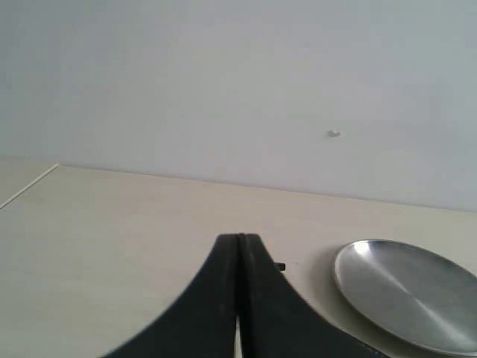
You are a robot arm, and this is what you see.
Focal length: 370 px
what sideways move puts the gripper in line with the plate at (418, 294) in centimeters? Digits only. Positive means left.
=> -22.4
How far should I advance the hand so its fingertips are level with the plate in centimeters? Digits only.
=> 27.4
